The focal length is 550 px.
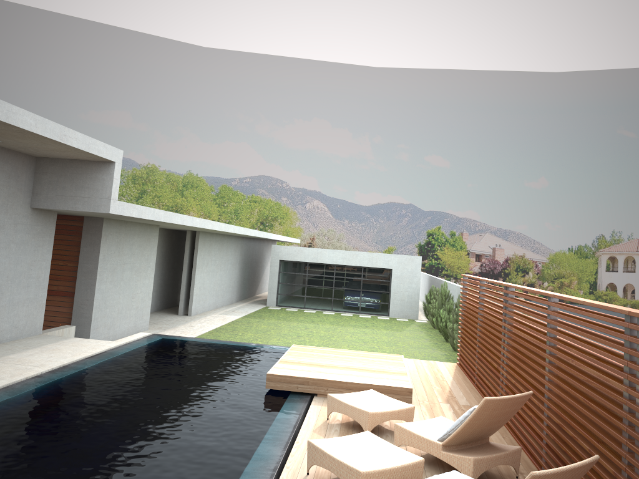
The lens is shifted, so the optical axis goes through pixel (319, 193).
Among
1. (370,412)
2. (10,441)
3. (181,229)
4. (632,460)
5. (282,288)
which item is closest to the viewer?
(632,460)

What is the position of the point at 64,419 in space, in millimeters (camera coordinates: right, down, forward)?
(-2705, 2401, 5851)

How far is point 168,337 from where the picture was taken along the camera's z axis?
11.3 metres

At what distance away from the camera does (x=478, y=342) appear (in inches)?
350

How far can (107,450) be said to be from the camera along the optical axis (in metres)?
5.10

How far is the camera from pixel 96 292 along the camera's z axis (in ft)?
41.0

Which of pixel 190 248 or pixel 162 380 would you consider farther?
pixel 190 248

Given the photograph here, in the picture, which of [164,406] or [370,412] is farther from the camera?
[164,406]

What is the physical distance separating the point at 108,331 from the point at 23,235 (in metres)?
4.27

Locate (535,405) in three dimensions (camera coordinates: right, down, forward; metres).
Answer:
(2.28, 2.24, 5.81)

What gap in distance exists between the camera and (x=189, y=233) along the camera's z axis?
1958cm

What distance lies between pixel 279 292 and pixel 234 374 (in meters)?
16.8

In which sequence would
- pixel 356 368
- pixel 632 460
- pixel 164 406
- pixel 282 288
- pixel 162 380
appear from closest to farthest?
pixel 632 460
pixel 164 406
pixel 162 380
pixel 356 368
pixel 282 288

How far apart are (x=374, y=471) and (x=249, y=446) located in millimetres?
1619

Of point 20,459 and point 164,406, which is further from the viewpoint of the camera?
point 164,406

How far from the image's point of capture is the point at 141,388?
7.27 metres

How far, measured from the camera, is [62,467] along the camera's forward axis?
466cm

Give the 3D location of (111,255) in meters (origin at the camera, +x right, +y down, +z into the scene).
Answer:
(-4.94, 1.47, 13.08)

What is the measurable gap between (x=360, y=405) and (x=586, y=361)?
2.58 m

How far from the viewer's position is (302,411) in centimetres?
681

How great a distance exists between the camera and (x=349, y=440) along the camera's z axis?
5.06 metres

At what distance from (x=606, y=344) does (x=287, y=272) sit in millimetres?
21561

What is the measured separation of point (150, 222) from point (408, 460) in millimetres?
10728
